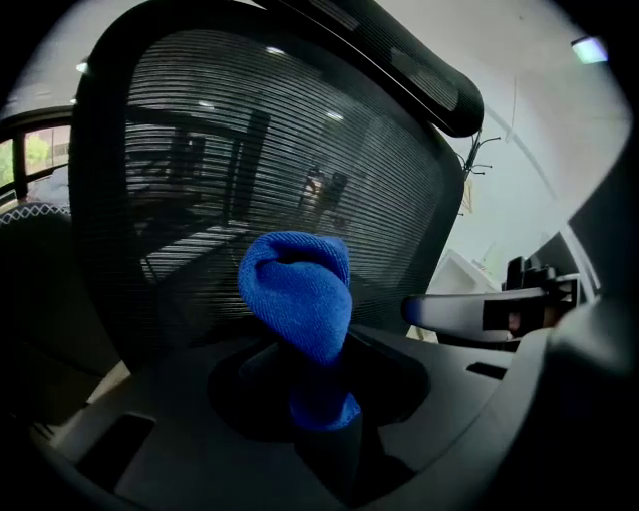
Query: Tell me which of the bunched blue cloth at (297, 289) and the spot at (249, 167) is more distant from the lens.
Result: Probably the spot at (249, 167).
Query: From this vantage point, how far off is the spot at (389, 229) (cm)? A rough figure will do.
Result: The camera is 19 cm from the spot at (389, 229).
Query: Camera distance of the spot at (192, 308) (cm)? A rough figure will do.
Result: The depth is 12 cm.
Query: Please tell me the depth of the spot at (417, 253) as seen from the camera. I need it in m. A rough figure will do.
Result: Roughly 0.24 m from the viewpoint.
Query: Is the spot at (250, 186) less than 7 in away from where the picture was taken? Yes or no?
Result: yes
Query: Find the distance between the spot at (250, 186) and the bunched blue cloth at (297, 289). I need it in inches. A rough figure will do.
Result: The distance is about 3 in.
